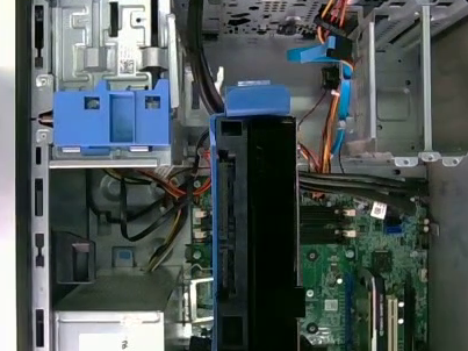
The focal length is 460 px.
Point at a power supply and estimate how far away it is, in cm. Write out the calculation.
Position in the image: (109, 350)
Endpoints: (54, 334), (164, 341)
Apparent size = √((164 − 54)² + (341 − 334)²) = 110 px
True size ≈ 7.9 cm
Depth = focal length × true size ÷ apparent size = 460 × 7.9 ÷ 110 = 33.0 cm
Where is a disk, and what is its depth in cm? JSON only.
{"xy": [254, 240], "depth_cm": 13.3}
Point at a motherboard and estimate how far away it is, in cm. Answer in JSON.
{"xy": [369, 286], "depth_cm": 41.2}
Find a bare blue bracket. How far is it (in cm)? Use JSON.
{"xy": [112, 120], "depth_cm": 32.2}
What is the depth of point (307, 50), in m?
0.298
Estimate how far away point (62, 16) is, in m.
0.329
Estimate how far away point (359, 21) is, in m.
0.379
